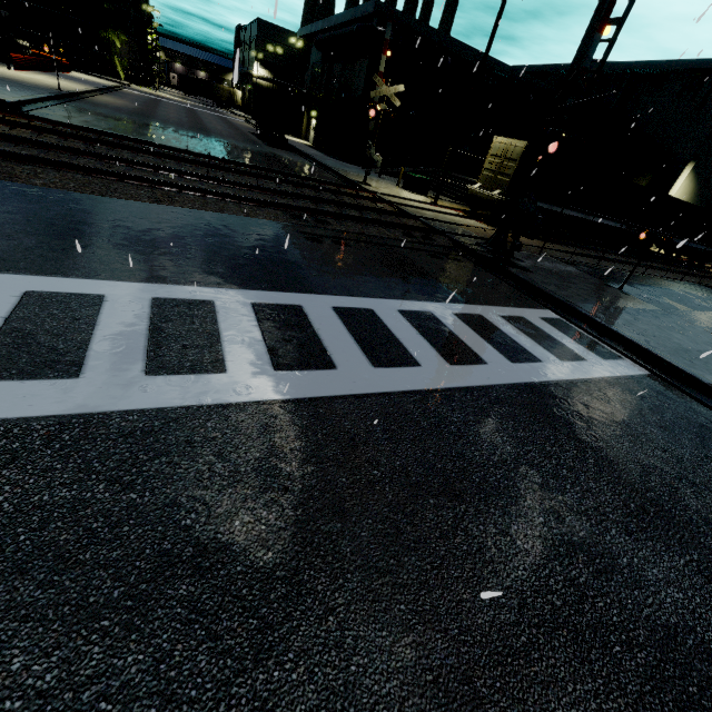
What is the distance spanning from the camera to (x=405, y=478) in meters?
3.52

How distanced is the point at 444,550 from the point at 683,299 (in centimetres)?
2072

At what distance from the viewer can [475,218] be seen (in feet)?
64.6

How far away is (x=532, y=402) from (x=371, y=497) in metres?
3.36

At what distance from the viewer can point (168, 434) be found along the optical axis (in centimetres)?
326

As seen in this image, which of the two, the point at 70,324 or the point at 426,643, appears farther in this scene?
the point at 70,324

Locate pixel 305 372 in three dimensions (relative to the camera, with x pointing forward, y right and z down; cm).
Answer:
(458, -65, 21)

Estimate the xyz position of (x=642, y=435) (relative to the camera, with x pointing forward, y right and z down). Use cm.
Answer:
(536, 431, 120)

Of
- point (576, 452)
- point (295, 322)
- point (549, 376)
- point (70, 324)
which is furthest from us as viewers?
point (549, 376)

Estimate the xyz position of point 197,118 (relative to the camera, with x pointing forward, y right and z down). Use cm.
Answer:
(3450, -1536, -2302)

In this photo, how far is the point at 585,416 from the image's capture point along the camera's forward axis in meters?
5.40

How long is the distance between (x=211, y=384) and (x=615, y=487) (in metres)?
4.83

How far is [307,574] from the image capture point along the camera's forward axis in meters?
2.56

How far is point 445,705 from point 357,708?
21.5 inches

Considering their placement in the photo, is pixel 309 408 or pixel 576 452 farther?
pixel 576 452

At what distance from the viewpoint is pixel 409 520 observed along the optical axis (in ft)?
10.3

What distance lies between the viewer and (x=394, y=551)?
2.87 meters

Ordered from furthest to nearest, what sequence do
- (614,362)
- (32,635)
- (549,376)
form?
(614,362) → (549,376) → (32,635)

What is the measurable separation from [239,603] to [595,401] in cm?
601

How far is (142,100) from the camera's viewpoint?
119 feet

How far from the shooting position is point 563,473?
4.18 meters

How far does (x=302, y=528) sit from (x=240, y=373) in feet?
6.76

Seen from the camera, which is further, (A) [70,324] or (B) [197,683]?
(A) [70,324]
